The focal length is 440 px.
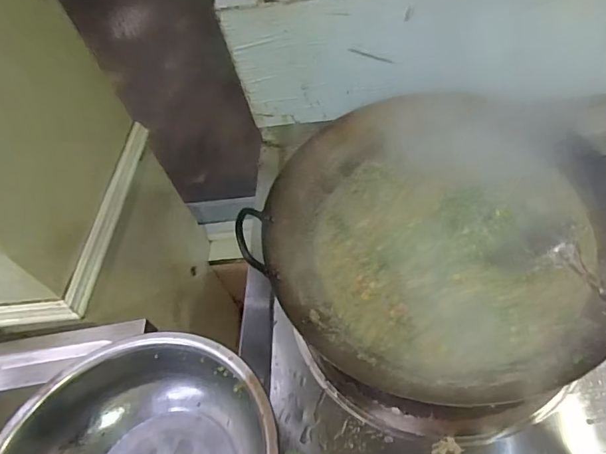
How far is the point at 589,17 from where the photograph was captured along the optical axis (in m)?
0.696

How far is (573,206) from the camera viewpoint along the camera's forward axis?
59.0 centimetres

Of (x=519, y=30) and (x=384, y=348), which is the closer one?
(x=384, y=348)

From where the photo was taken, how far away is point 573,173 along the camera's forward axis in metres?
0.606

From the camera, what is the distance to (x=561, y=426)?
0.576 meters

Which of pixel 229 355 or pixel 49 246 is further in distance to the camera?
pixel 49 246

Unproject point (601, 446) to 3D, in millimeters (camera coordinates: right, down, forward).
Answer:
(410, 301, 551)

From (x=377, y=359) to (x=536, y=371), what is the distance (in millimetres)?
185

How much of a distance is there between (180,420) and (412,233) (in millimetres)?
423

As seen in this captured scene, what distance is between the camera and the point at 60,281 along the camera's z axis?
808 mm

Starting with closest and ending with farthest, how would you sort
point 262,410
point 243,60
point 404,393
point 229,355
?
point 404,393, point 262,410, point 229,355, point 243,60

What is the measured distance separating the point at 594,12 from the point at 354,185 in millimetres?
508

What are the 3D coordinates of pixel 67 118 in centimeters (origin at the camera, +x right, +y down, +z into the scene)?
(-42.8, -20.1, 88.2)

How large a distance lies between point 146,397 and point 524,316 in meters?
0.532

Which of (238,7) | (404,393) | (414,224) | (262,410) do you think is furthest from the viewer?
(238,7)

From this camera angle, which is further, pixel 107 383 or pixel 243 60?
pixel 243 60

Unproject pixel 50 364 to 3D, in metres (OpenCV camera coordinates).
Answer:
(-0.455, 0.252, 0.874)

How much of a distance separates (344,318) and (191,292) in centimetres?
79.2

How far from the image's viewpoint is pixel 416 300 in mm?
578

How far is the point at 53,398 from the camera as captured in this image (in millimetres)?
592

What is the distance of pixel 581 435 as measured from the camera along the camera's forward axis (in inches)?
22.23

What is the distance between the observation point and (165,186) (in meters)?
1.203

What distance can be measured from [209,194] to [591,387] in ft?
4.993
